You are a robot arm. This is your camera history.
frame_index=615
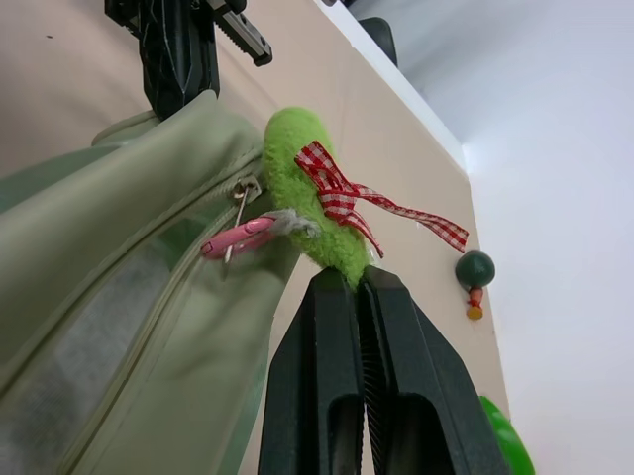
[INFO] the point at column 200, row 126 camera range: 11 centimetres
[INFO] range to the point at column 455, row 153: 84 centimetres
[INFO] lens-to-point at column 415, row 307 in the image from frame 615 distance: 8 centimetres
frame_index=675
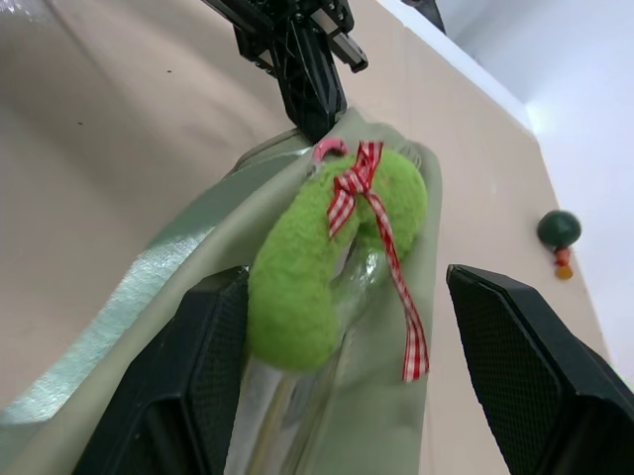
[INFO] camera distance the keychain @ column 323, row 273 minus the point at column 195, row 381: 4 centimetres
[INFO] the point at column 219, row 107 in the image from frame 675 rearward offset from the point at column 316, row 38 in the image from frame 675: 13 centimetres
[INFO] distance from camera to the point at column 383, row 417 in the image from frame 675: 11 centimetres
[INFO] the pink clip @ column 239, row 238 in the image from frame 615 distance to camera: 10 centimetres
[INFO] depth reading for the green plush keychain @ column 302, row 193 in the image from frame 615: 10 centimetres
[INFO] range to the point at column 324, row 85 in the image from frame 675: 20 centimetres
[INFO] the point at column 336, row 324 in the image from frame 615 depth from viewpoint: 7 centimetres
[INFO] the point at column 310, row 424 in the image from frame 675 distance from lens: 11 centimetres
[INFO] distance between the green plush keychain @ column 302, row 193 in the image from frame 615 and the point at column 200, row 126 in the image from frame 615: 4 centimetres
